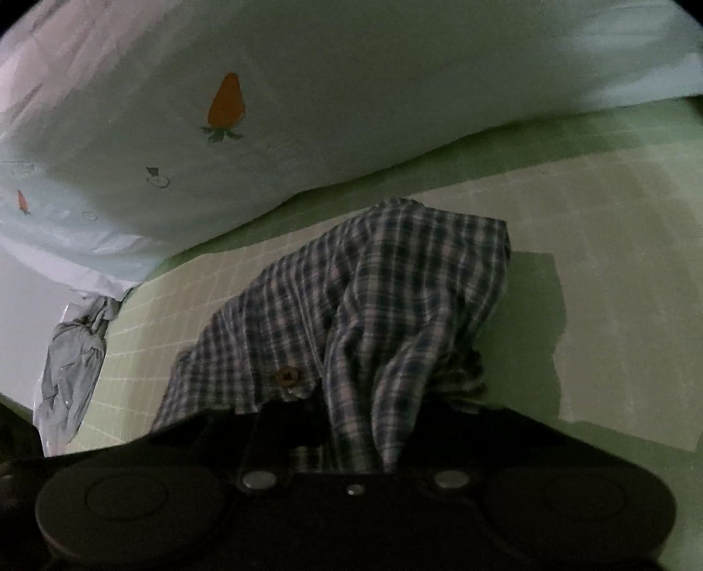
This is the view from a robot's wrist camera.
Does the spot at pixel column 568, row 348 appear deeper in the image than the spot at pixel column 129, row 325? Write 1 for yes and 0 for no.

0

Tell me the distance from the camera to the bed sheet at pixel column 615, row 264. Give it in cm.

roughly 15.0cm

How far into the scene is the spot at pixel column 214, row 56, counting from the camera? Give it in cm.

roughly 16.1cm

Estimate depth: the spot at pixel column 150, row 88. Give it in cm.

roughly 17.8cm

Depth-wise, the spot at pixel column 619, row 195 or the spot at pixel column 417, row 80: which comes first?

the spot at pixel column 619, row 195

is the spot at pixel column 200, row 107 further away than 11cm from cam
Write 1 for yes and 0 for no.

1

